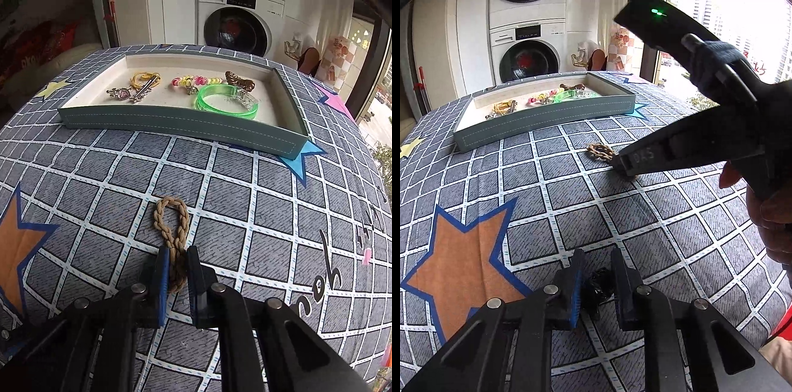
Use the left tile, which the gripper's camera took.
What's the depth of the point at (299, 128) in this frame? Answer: around 173 mm
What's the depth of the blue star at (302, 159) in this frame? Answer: around 186 mm
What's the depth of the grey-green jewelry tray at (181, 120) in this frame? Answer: around 170 mm
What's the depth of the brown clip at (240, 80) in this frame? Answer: around 243 mm
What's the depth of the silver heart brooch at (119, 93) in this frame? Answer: around 217 mm
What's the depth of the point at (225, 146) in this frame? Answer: around 185 mm
